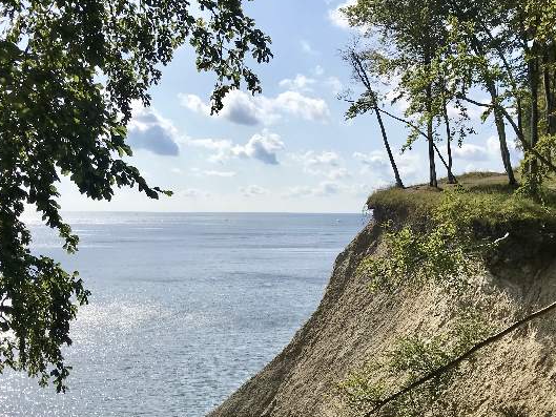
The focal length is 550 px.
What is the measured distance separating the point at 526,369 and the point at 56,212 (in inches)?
600

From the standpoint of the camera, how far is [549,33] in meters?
17.1

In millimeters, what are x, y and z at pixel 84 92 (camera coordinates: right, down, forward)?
(-2597, -1540, 7502)

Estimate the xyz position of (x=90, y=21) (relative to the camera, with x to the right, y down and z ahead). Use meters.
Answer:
(-2.34, -2.32, 7.04)

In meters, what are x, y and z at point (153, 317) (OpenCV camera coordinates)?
(-17.45, 15.48, 76.54)

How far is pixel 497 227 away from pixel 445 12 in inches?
547

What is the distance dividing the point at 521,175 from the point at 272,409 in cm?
1898

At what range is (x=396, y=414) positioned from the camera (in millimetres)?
16541

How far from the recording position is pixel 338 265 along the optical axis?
3829 cm

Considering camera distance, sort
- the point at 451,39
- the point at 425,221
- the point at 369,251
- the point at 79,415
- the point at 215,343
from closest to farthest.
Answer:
the point at 451,39 → the point at 425,221 → the point at 369,251 → the point at 79,415 → the point at 215,343

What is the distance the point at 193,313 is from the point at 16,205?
2828 inches

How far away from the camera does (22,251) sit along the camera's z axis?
733 cm

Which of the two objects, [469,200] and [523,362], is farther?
[469,200]

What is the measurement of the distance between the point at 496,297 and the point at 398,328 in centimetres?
692

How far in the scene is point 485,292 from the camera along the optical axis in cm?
2108

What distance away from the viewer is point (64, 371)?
781 centimetres

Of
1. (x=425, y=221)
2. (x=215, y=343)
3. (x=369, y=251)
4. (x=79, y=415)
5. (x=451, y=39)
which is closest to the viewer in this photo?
(x=451, y=39)

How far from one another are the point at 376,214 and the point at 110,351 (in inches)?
1604

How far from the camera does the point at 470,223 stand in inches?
870

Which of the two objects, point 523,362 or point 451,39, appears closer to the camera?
point 451,39

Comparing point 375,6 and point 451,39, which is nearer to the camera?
point 451,39

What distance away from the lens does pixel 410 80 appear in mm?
14220

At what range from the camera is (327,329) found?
33.8 meters
